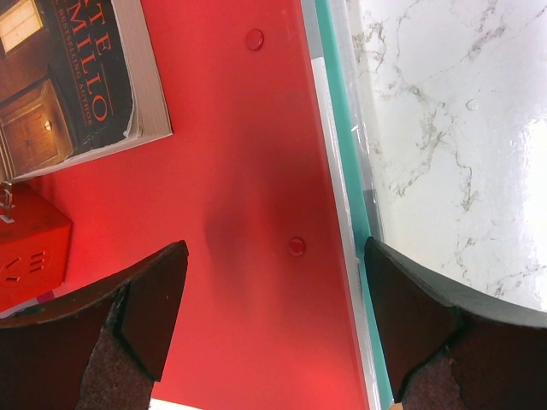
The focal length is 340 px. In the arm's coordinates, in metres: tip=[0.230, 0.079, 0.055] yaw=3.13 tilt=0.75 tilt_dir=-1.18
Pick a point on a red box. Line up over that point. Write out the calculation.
Red box: at (35, 234)
Spot straight below the gripper: (277, 245)
Offset right in the picture ≈ -0.163 m
Offset up in the picture ≈ -0.011 m, ignoring height (the point only appears above the landing spot because of the viewpoint)
Picture right, in the arm's axes = (cos(yaw), sin(yaw)) = (cos(3.13), sin(3.13)) = (-1.000, 0.012)
Picture up, in the arm's axes = (-sin(yaw), cos(yaw)) = (-0.012, -1.000)
Move = offset right × picture right + offset up × picture up = -0.163 × (-1.000, 0.012) + (-0.011) × (-0.012, -1.000) = (0.163, 0.009) m
Goal = tip + move = (0.230, 0.079) + (0.163, 0.009) = (0.393, 0.088) m
Length of the move = √(0.163² + 0.009²) = 0.163 m
Lined up before moving (within 0.02 m)? 0.163 ≥ 0.02, so no
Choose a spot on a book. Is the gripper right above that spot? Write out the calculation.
Book: at (82, 100)
Spot straight below the gripper: (277, 245)
Offset right in the picture ≈ -0.101 m
Offset up in the picture ≈ 0.067 m
Picture right, in the arm's axes = (cos(yaw), sin(yaw)) = (cos(3.13), sin(3.13)) = (-1.000, 0.012)
Picture up, in the arm's axes = (-sin(yaw), cos(yaw)) = (-0.012, -1.000)
Move = offset right × picture right + offset up × picture up = -0.101 × (-1.000, 0.012) + 0.067 × (-0.012, -1.000) = (0.100, -0.068) m
Goal = tip + move = (0.230, 0.079) + (0.100, -0.068) = (0.330, 0.011) m
Length of the move = √(0.100² + (-0.068)²) = 0.121 m
Lined up (within 0.02 m)? 0.121 ≥ 0.02, so no
